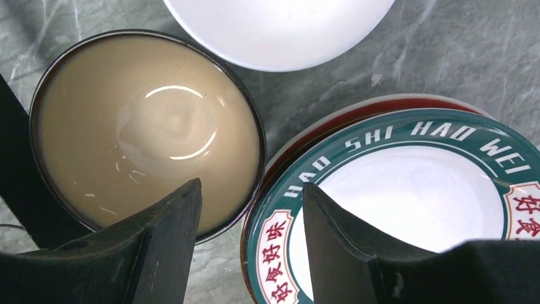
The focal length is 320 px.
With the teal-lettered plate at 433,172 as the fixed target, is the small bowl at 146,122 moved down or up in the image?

Down

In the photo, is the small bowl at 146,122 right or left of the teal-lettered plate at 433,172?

Left

